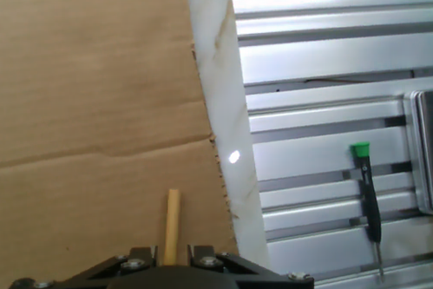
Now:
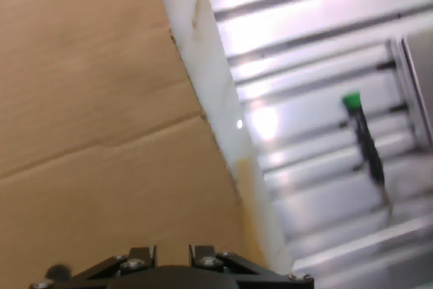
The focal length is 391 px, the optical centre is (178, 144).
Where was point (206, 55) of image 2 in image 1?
[223, 79]
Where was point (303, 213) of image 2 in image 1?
[294, 261]
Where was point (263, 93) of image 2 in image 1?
[273, 127]
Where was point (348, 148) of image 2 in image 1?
[349, 199]
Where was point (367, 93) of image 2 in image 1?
[374, 145]
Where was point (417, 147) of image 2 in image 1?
[417, 210]
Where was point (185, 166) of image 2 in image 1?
[183, 189]
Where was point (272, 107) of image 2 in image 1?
[280, 143]
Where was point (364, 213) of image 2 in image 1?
[356, 269]
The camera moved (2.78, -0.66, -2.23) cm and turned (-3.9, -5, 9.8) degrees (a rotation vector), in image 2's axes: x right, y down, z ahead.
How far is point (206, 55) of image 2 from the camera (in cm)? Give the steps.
Same point in image 1: (223, 79)
Lens distortion: small
Without the rotation = (223, 79) rotated by (3.9, 5, -9.8) degrees = (244, 40)
Disparity in x = 244 − 206 = 38 px
Pixels from centre = 244 − 178 = 66 px
Depth = (focal length × move right − pixels from centre × move ahead) / disparity = (391 × 2.78 − 66 × (-2.23)) / 38 = (1086.98 − (-147.18)) / 38 = 1234.16 / 38 = 32.5 cm
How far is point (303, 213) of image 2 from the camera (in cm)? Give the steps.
Same point in image 1: (294, 261)
Lens distortion: small
Without the rotation = (294, 261) rotated by (3.9, 5, -9.8) degrees = (346, 211)
Disparity in x = 346 − 303 = 43 px
Pixels from centre = 346 − 178 = 168 px
Depth = (focal length × move right − pixels from centre × move ahead) / disparity = (391 × 2.78 − 168 × (-2.23)) / 43 = (1086.98 − (-374.64)) / 43 = 1461.62 / 43 = 34.0 cm
